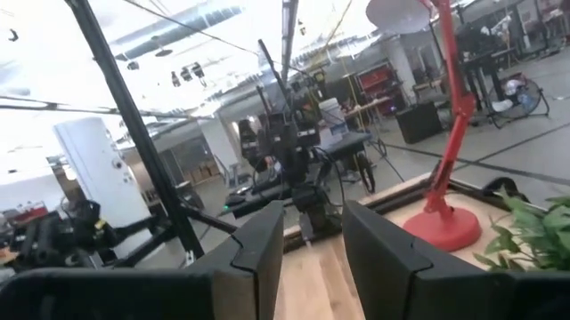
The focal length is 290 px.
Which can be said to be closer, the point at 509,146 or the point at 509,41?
the point at 509,146

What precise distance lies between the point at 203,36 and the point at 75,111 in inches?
79.32

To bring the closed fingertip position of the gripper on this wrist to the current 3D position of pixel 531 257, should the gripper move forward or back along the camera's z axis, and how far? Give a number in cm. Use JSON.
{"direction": "forward", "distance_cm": 22.4}

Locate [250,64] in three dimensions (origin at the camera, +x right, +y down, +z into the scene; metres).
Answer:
(-0.550, -1.502, 4.438)

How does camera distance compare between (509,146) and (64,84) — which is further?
(64,84)

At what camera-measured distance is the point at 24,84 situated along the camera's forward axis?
3.275 m

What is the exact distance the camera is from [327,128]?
1.526 meters

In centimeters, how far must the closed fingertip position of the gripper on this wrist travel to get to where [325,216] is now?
73.2

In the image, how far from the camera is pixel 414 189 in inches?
33.19

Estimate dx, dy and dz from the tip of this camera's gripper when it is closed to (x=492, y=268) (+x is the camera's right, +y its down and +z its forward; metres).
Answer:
(0.229, 0.106, 0.224)

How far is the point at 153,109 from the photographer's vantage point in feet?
14.530

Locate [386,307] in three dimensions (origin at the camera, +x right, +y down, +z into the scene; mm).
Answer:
(25, 36, 71)

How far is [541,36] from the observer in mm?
4201

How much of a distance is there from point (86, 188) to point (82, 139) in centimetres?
65.9

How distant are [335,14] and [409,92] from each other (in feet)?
5.554

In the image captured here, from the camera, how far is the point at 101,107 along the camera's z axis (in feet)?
13.305

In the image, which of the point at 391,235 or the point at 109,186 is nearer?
the point at 391,235

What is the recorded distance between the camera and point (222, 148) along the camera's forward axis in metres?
4.568

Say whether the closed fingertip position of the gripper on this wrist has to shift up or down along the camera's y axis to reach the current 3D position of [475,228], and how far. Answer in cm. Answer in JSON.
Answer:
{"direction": "down", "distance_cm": 10.7}

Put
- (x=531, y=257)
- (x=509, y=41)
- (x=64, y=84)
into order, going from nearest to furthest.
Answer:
(x=531, y=257) < (x=64, y=84) < (x=509, y=41)

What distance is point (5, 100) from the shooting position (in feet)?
10.573

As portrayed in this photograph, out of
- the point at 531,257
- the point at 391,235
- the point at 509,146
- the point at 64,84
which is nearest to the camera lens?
the point at 391,235

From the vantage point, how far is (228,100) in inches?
176.80

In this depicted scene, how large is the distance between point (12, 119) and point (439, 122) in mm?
5913

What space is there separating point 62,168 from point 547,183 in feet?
17.196

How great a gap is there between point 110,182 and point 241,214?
11.007 ft

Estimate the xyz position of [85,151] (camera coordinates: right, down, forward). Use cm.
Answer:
(-263.6, -13.6, 374.5)
